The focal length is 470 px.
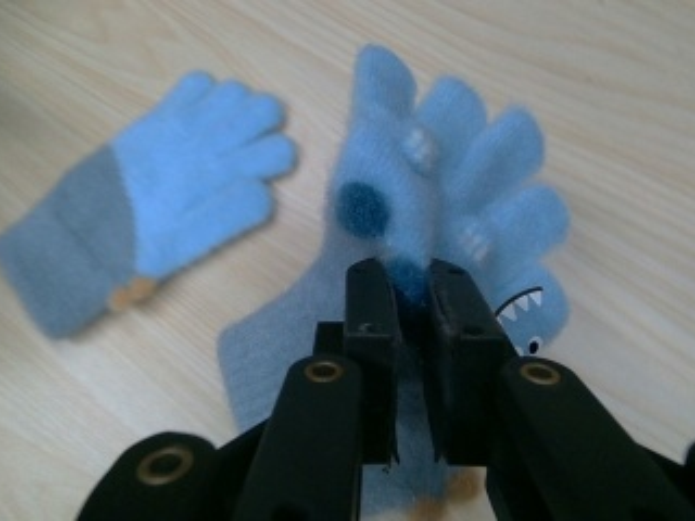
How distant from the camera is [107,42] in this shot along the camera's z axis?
9.73 inches

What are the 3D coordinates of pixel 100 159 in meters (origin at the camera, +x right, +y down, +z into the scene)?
(-0.108, -0.044, 0.207)

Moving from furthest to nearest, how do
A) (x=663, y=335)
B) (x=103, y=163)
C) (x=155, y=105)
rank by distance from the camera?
(x=155, y=105)
(x=103, y=163)
(x=663, y=335)

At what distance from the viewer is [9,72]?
246mm

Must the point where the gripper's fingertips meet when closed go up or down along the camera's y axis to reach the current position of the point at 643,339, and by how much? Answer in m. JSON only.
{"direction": "down", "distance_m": 0.023}

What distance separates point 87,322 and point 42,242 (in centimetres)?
3.9

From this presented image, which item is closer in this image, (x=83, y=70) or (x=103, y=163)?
(x=103, y=163)

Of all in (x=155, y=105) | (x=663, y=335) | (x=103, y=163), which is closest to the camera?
(x=663, y=335)

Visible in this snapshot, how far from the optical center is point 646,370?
179 millimetres

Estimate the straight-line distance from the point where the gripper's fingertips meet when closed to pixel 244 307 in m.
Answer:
0.102

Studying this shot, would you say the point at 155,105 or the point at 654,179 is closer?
the point at 654,179

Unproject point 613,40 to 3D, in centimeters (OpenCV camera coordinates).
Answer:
(12.9, -10.7, 22.5)

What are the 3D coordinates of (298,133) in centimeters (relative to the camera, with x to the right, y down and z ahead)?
(-2.3, -6.0, 22.2)

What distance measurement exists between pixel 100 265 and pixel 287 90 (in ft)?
0.385

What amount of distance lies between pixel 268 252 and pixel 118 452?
9.8 cm

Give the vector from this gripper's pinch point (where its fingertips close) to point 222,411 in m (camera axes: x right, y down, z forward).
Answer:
(-0.060, 0.051, 0.074)

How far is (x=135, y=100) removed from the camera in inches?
9.23

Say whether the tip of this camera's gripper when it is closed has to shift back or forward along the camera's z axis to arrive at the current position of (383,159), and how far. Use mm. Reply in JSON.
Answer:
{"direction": "back", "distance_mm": 20}

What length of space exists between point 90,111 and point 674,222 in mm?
275

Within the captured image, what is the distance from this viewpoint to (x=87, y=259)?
194 mm

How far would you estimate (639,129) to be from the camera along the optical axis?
210 mm

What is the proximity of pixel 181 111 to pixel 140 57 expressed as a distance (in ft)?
0.166

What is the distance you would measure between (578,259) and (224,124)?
166 millimetres

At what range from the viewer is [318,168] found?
0.216 metres

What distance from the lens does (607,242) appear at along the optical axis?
7.70 inches

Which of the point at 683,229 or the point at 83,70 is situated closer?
the point at 683,229

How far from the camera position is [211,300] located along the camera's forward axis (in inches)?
7.90
